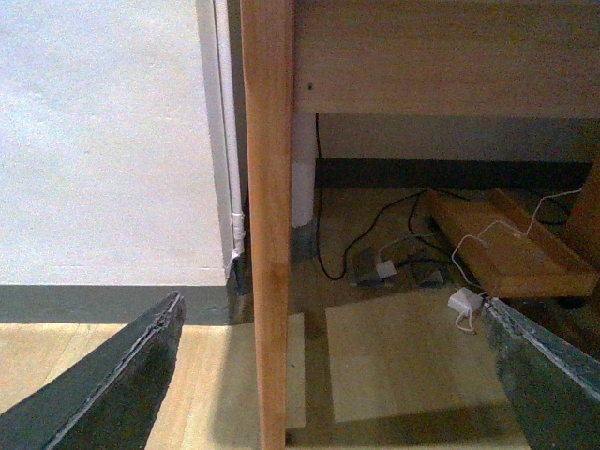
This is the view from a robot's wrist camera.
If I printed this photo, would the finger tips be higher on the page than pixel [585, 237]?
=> no
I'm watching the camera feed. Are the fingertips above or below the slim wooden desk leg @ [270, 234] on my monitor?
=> below
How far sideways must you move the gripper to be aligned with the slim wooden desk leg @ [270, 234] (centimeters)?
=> left 3.7 cm
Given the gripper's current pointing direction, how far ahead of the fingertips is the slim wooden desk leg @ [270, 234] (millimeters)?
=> 236 mm
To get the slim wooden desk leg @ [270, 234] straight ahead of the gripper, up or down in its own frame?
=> down
